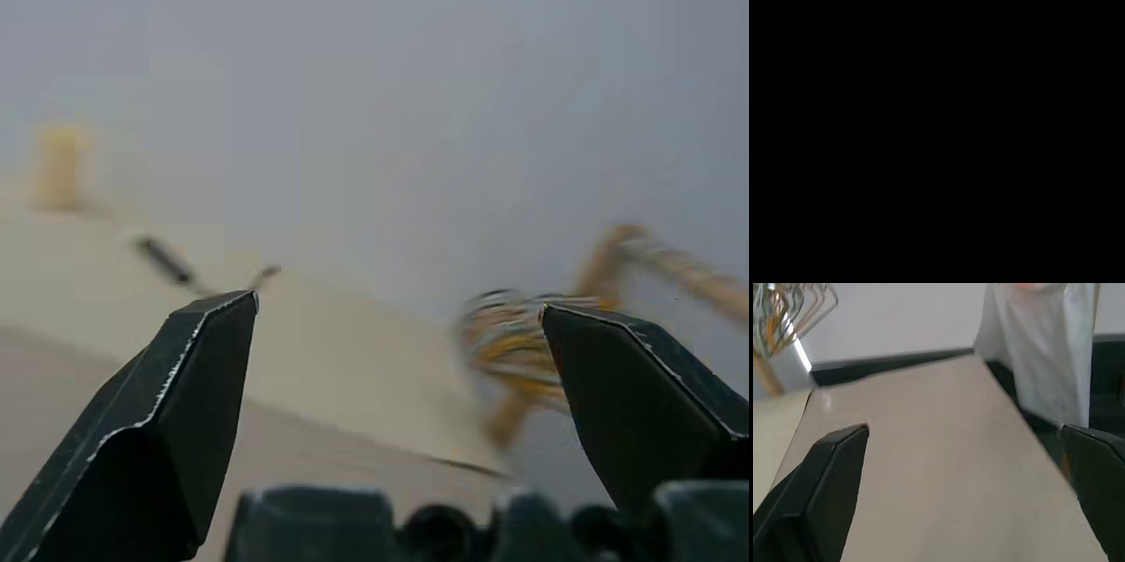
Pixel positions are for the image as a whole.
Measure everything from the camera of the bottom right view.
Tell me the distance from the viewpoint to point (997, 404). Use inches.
About 18.9 inches
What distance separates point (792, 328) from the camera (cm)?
About 60.6 centimeters
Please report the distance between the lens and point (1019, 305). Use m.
About 0.529 meters
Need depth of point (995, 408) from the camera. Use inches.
About 18.6 inches
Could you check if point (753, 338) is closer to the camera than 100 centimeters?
Yep
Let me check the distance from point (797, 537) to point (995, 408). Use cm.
About 43.2 centimeters
